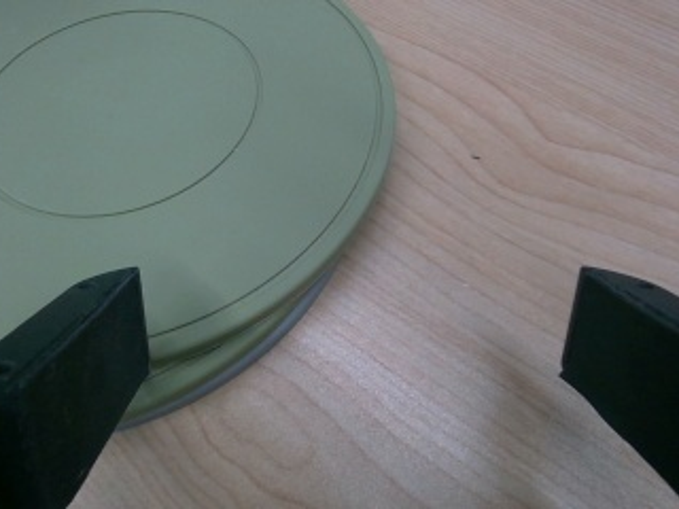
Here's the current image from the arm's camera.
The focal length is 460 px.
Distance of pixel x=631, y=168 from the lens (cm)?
The depth is 14.3 centimetres.
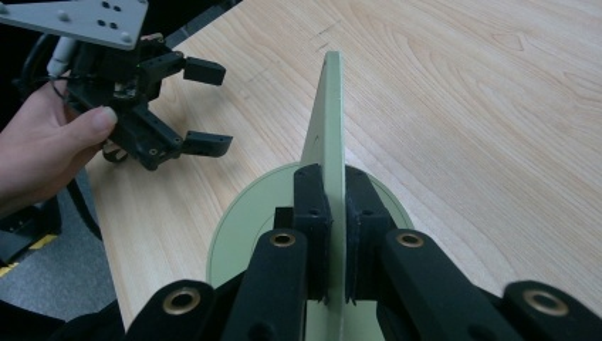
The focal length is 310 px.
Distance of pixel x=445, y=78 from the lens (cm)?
The depth is 27.6 centimetres.
